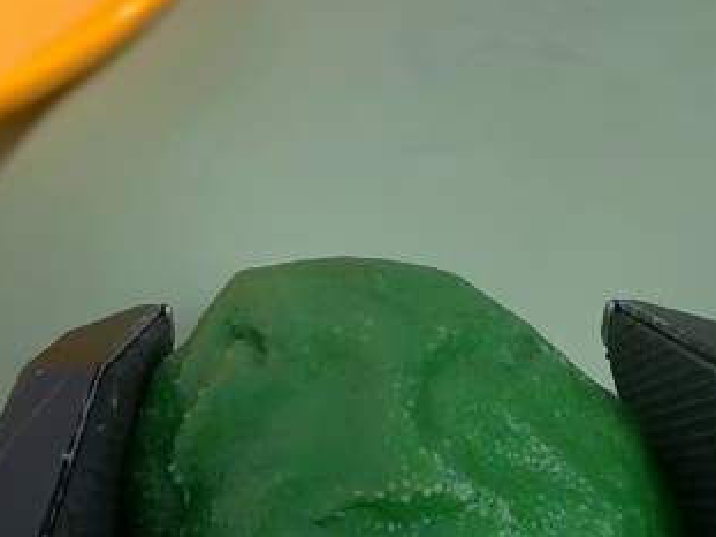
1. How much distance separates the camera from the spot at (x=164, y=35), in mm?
165 millimeters
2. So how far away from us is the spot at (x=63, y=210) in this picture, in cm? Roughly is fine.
14 centimeters
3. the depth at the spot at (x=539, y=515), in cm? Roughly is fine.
7 centimeters
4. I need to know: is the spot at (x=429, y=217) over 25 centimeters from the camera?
No
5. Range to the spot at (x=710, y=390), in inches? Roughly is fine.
3 inches
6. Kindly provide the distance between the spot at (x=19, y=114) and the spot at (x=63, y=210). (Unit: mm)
24 millimeters
